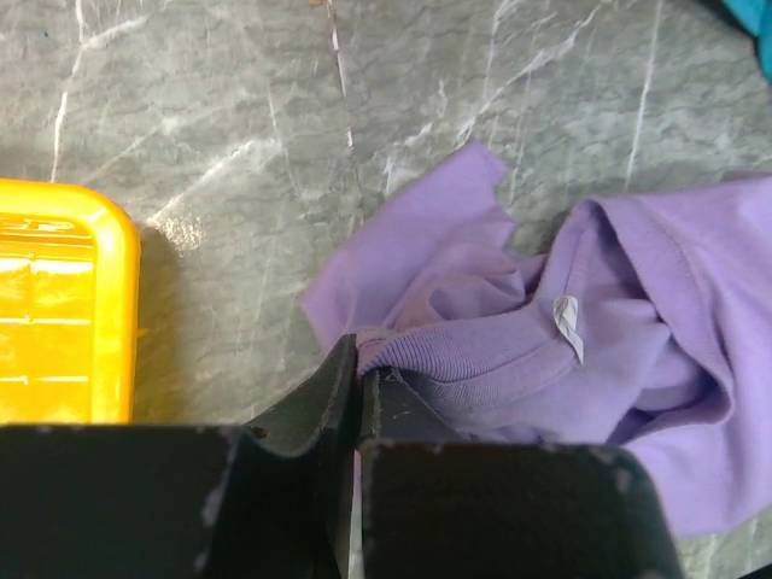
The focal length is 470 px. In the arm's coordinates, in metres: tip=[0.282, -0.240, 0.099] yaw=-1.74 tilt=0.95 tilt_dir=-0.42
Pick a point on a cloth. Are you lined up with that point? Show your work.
Cloth: pixel (664, 274)
Spot straight below the gripper: (320, 334)
Gap right in the image ≈ 0.163 m
Gap up in the image ≈ 0.031 m
Image right, in the arm's axes = (cos(yaw), sin(yaw)) = (cos(-1.74), sin(-1.74)) = (-0.168, -0.986)
Image up, in the arm's axes = (-sin(yaw), cos(yaw)) = (0.986, -0.168)
Move = gap right · image right + gap up · image up = 0.163 · (-0.168, -0.986) + 0.031 · (0.986, -0.168) = (0.003, -0.166) m
Goal = tip + move = (0.282, -0.240) + (0.003, -0.166) = (0.285, -0.406) m
Length of the move = √(0.003² + (-0.166)²) = 0.166 m
Lined up (within 0.02 m)? 0.166 ≥ 0.02, so no
